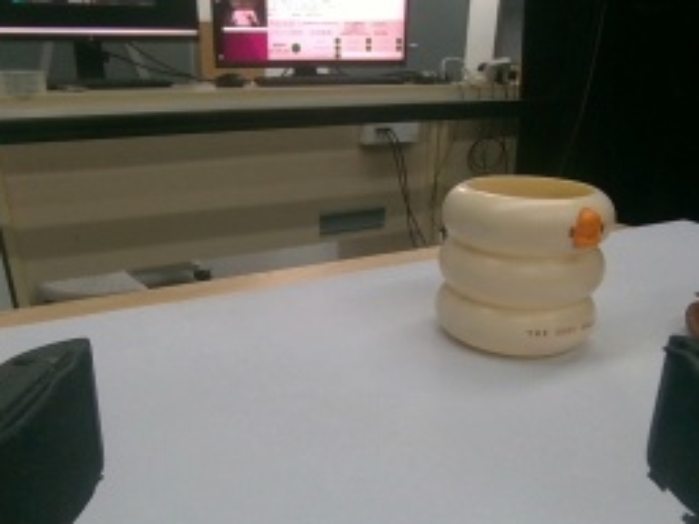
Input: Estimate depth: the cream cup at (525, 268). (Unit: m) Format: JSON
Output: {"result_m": 0.347}
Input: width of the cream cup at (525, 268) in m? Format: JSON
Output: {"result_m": 0.096}
